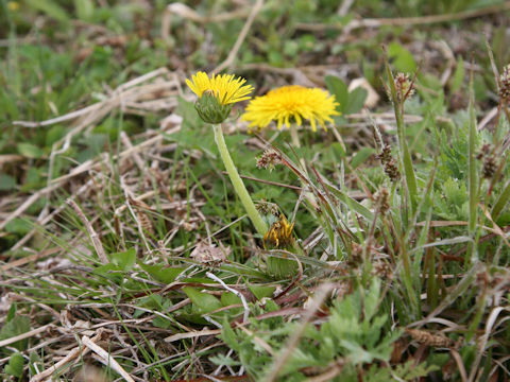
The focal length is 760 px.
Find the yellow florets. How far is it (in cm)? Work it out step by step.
Location: (291, 107)
Edges: (242, 115), (338, 104)
Apparent span = sqrt((338 - 242)^2 + (115 - 104)^2) = 97 px
Real span ≈ 4.6 cm
Distance from the camera = focal length * real span / apparent span = 760 * 4.6 / 97 = 36.0 cm
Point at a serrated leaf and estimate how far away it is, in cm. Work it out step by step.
Location: (162, 272)
Edges: (138, 264), (180, 274)
Apparent span = sqrt((180 - 138)^2 + (274 - 264)^2) = 43 px
Real span ≈ 1.8 cm
Distance from the camera = focal length * real span / apparent span = 760 * 1.8 / 43 = 31.8 cm
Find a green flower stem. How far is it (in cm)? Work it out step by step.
Location: (403, 142)
Edges: (387, 62), (413, 213)
Apparent span = sqrt((413 - 387)^2 + (213 - 62)^2) = 153 px
Real span ≈ 6.1 cm
Distance from the camera = focal length * real span / apparent span = 760 * 6.1 / 153 = 30.3 cm
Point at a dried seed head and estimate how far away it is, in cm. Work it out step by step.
Location: (430, 339)
Edges: (406, 331), (454, 344)
Apparent span = sqrt((454 - 406)^2 + (344 - 331)^2) = 50 px
Real span ≈ 1.8 cm
Distance from the camera = focal length * real span / apparent span = 760 * 1.8 / 50 = 27.4 cm
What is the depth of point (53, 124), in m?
0.469
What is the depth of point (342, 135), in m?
0.447
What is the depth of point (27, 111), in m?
0.482
